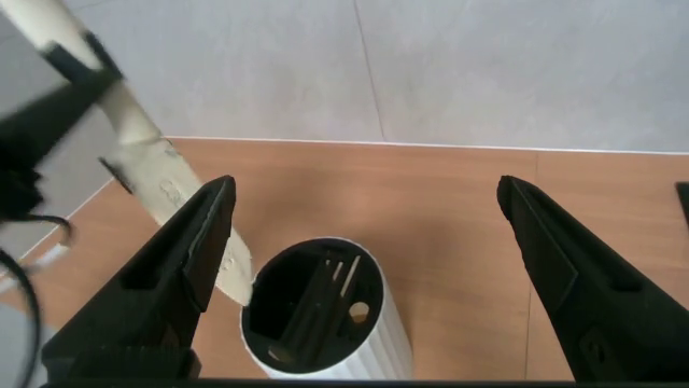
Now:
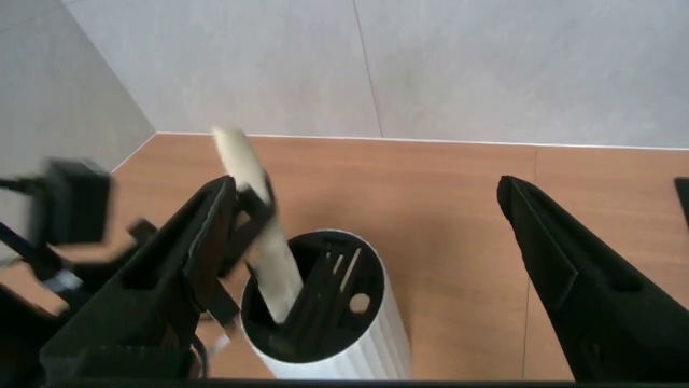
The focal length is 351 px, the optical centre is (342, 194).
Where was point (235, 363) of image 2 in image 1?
[235, 367]
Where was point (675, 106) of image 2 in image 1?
[675, 111]
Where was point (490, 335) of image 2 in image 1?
[492, 339]
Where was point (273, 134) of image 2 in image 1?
[275, 138]
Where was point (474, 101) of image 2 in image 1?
[475, 106]
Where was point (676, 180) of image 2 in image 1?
[677, 185]
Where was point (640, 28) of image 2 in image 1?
[639, 34]
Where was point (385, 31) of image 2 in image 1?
[387, 36]
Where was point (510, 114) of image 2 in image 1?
[511, 119]
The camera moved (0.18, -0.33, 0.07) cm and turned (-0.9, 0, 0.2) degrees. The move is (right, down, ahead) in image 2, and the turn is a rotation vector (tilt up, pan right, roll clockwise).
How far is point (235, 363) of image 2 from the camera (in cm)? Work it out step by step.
Same point in image 1: (235, 367)
Lens distortion: small
Corrected for the turn = (235, 367) rotated by (0.9, 0, -0.2) degrees = (236, 361)
Shift in y = 361 - 363 = -2 px, too small to triangulate
Depth by eye: about 51.9 cm
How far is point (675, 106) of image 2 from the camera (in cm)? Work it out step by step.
Same point in image 1: (675, 111)
Lens distortion: small
Corrected for the turn = (675, 111) rotated by (0.9, 0, -0.2) degrees = (676, 104)
Shift in y = 104 - 106 = -2 px, too small to triangulate
Depth by eye: about 52.8 cm
